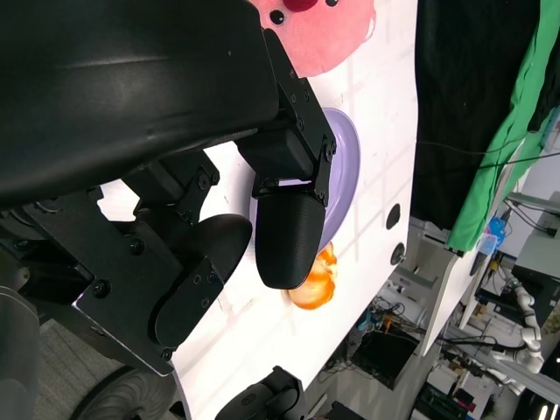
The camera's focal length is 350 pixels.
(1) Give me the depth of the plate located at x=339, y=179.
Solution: The plate located at x=339, y=179 sits about 487 mm away.
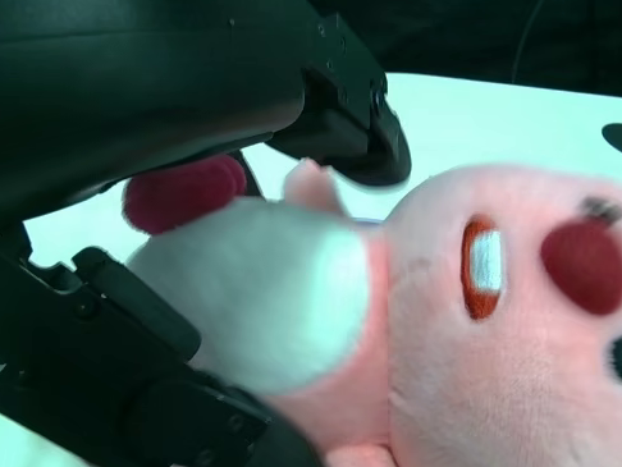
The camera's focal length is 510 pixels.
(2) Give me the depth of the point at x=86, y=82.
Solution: The point at x=86, y=82 sits about 60 mm away.
